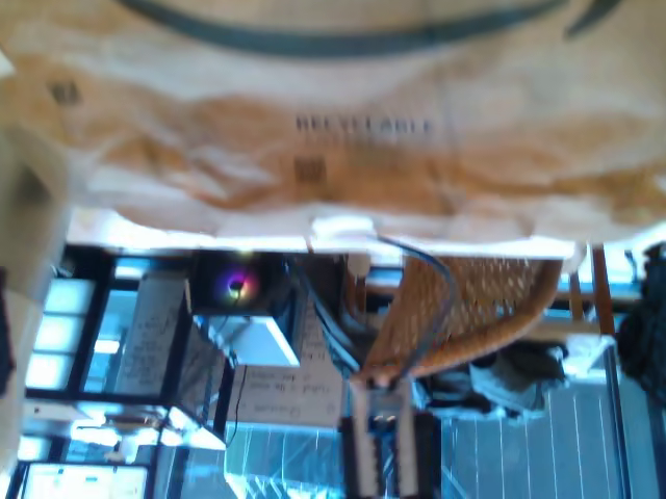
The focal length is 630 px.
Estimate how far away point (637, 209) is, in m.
0.487
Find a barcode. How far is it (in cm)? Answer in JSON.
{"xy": [308, 168], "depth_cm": 47.1}
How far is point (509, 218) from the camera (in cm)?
51.2
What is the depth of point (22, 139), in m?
0.463
